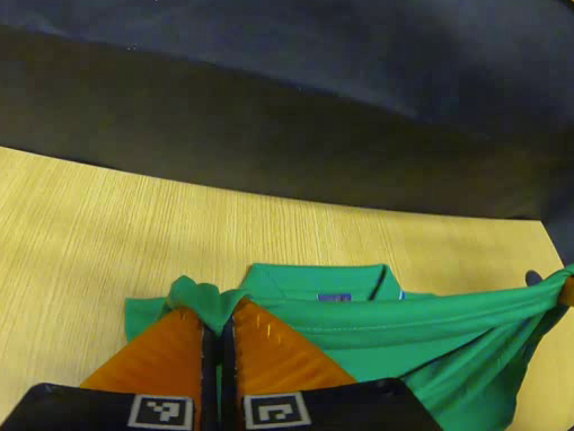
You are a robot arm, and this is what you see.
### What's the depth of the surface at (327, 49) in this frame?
Roughly 215 mm.

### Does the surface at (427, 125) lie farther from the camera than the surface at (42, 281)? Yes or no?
Yes.

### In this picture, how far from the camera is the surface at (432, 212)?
Roughly 450 mm.

